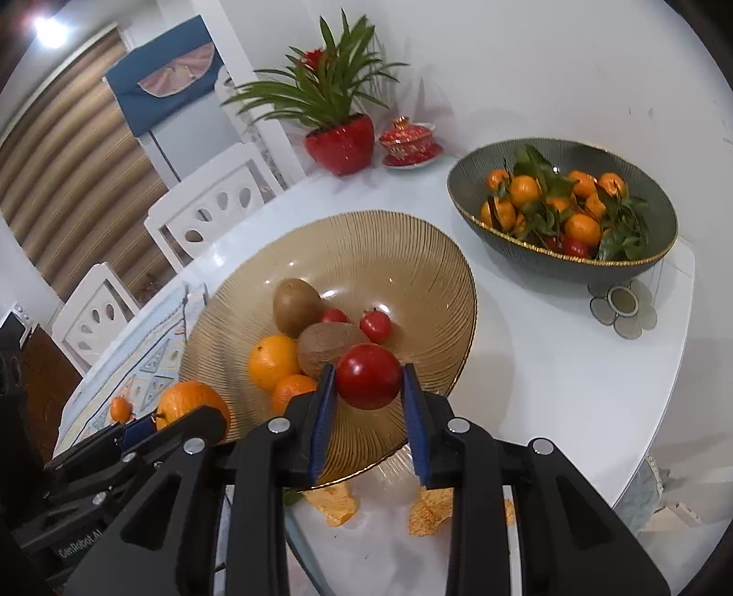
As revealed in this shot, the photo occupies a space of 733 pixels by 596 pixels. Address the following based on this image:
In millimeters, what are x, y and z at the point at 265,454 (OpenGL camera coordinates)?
(-27, -41, -66)

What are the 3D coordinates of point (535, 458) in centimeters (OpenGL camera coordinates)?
(4.8, -4.4, -6.1)

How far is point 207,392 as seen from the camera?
4.70 inches

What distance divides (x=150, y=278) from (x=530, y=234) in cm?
212.6

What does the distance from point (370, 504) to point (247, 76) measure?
33.46 inches

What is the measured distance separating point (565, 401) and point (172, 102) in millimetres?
1359

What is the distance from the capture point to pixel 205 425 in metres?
0.099

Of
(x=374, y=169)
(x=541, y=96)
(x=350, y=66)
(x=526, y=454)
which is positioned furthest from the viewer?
(x=374, y=169)

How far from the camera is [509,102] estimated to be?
1.035 feet

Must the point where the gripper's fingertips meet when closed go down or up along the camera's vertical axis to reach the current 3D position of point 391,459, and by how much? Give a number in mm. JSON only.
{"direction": "down", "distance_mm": 82}

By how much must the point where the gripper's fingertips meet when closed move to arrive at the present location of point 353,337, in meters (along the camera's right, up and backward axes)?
(-0.012, 0.008, -0.099)

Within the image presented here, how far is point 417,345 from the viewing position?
0.786 feet

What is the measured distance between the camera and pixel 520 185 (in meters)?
0.247

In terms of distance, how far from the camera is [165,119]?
72.4 centimetres

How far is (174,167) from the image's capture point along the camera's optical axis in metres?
0.862

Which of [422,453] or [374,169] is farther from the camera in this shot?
[374,169]

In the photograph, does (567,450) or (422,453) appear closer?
(422,453)

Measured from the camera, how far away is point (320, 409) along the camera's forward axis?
0.294ft

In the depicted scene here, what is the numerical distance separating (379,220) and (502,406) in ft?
0.690

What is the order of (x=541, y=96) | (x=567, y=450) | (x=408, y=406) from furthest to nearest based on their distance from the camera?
(x=541, y=96) → (x=567, y=450) → (x=408, y=406)

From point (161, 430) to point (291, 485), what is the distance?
67 mm

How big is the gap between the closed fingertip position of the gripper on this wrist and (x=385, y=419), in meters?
0.095

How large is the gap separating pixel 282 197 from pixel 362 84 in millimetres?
341

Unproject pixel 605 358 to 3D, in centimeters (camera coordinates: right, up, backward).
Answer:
(20.4, -4.7, -17.4)

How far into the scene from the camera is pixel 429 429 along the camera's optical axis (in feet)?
0.263

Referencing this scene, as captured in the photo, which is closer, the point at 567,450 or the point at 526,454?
the point at 526,454

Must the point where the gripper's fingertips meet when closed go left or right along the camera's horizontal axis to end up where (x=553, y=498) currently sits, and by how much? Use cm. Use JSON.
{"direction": "right", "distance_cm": 4.5}
